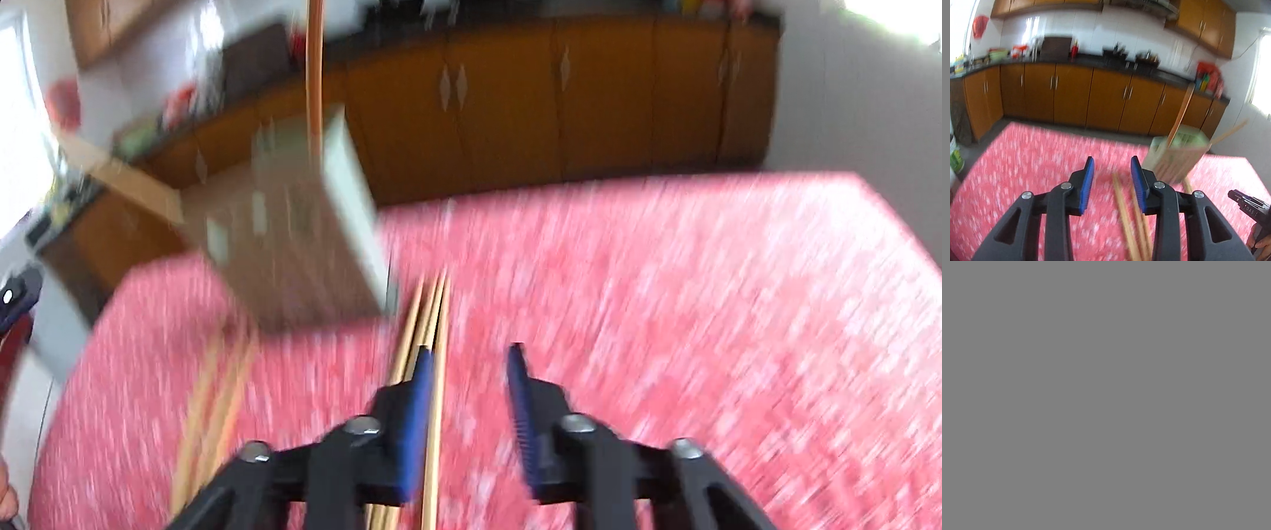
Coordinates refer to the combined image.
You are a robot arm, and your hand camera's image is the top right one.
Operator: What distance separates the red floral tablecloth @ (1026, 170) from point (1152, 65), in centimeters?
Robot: 155.6 cm
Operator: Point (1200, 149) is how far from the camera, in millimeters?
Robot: 238 mm
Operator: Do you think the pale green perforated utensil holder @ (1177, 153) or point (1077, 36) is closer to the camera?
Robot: the pale green perforated utensil holder @ (1177, 153)
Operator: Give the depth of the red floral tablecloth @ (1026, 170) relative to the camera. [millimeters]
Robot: 268 mm
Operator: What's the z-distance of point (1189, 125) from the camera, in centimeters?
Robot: 156.9 cm
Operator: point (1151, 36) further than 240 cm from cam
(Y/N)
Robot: N
